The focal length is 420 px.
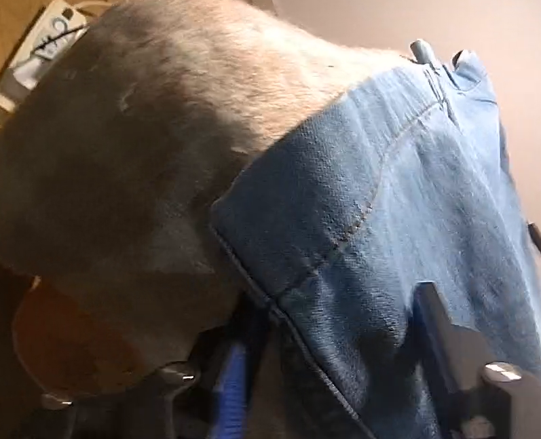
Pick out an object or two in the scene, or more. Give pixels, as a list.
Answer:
- denim (390,210)
- grey felt cover (133,115)

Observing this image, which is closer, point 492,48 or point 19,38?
point 19,38

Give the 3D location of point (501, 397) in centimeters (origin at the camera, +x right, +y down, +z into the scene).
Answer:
(4.2, 3.5, 6.5)

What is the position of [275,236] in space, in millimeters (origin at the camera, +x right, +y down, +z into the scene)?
(1, 4, 96)

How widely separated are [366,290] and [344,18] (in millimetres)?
660

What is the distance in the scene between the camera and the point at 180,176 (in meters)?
0.10

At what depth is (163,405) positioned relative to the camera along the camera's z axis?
7.2 cm

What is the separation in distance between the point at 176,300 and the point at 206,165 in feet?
0.12

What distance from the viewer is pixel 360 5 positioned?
622mm

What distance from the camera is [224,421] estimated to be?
0.07 m

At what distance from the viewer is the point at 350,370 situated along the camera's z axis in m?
0.09

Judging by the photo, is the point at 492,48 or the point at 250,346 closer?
the point at 250,346

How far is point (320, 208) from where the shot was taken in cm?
9.9

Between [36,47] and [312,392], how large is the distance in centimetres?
39.1

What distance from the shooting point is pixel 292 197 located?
98 millimetres

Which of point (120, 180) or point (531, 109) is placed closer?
point (120, 180)

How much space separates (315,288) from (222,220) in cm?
2.6

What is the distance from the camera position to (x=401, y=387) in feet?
0.32
